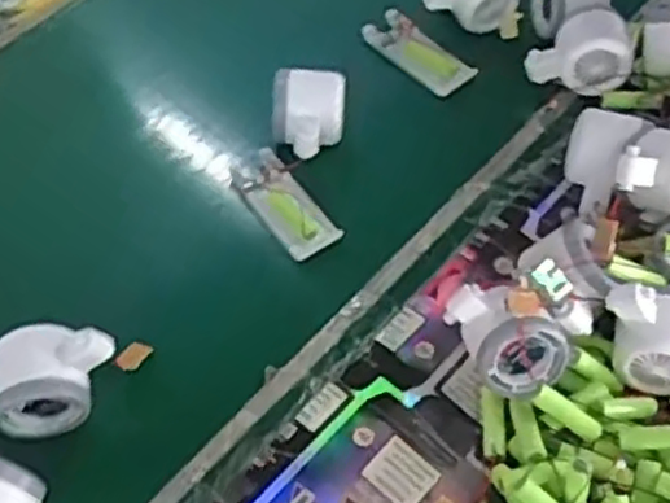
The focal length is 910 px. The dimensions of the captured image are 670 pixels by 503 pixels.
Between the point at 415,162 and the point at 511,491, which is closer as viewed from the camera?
the point at 511,491

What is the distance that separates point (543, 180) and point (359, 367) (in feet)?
0.70

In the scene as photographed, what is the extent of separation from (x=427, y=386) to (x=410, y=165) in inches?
11.33

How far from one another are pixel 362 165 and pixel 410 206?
62 millimetres

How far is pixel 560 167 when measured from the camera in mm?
706

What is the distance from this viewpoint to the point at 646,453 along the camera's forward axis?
1.850 feet

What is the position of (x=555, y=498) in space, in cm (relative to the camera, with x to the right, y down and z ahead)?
(13.4, 15.0, 55.3)

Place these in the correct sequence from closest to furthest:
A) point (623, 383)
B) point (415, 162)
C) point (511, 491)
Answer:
point (511, 491)
point (623, 383)
point (415, 162)

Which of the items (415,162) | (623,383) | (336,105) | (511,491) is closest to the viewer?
(511,491)

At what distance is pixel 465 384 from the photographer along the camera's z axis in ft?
2.01

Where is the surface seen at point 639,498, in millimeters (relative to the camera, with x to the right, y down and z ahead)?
(188, 153, 560)

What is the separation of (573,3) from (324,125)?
0.804 ft

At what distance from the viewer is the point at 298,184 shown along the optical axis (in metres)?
0.72

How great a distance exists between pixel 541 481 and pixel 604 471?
0.04 meters

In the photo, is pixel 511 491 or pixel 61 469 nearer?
pixel 511 491

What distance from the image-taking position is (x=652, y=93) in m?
0.73

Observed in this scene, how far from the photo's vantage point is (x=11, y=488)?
1.746 feet

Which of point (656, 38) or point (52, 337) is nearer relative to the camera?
point (52, 337)

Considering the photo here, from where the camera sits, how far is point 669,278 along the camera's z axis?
0.61 m

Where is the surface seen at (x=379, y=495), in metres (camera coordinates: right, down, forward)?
(0.028, 0.153, 0.571)

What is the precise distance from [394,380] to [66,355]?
21.2 cm

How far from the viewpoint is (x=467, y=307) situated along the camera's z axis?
57.3 centimetres

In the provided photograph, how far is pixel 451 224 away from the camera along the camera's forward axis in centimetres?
68.9
